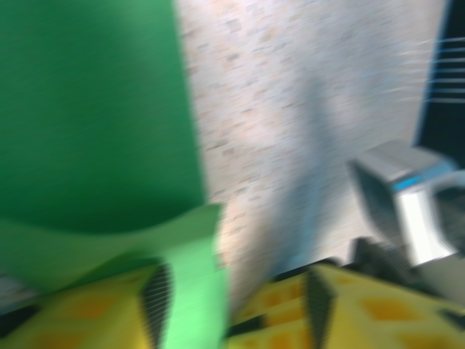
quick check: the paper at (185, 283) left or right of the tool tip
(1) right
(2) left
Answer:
(2) left
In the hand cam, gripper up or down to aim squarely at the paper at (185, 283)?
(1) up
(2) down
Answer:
(2) down
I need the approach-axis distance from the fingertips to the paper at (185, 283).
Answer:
0.7 centimetres
